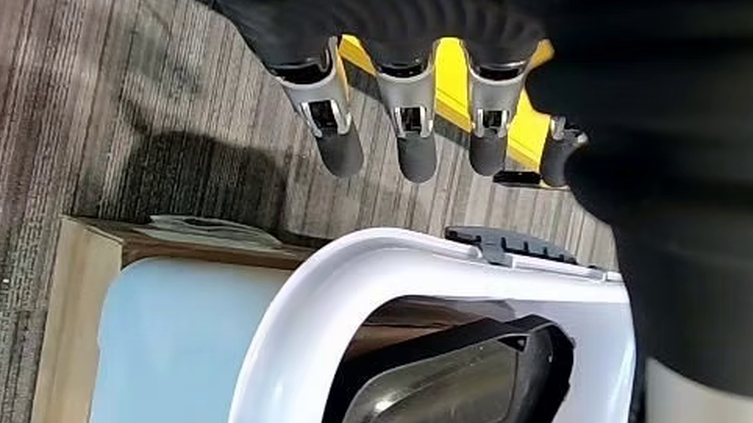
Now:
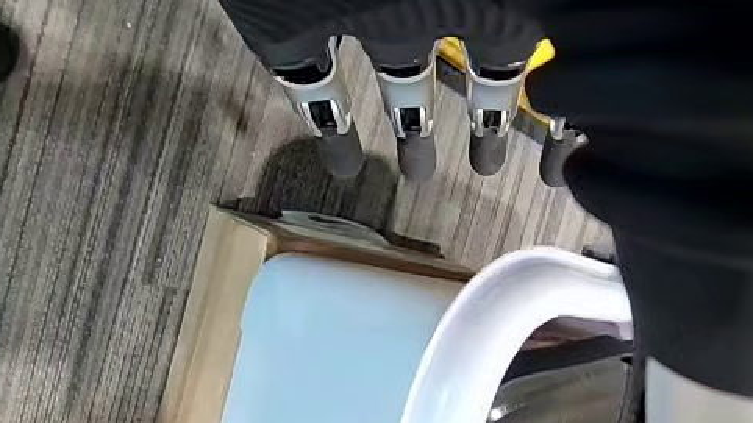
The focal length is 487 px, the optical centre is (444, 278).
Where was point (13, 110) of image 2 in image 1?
out of view
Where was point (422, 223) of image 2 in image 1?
[319, 220]
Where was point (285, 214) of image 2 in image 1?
[155, 219]
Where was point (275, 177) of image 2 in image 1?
[140, 179]
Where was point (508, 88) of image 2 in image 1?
on the gripper
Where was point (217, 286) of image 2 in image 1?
[75, 304]
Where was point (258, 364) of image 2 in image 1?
[119, 386]
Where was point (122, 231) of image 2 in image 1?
out of view
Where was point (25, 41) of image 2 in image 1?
out of view
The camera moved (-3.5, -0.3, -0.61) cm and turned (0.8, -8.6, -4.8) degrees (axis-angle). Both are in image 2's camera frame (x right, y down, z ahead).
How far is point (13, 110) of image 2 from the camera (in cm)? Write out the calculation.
Match in image 1: out of view, so can't triangulate
Depth ≈ 43.9 cm
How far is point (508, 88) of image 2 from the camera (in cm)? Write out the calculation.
Match in image 1: it moves with the camera, so can't triangulate
Depth ≈ 15.3 cm
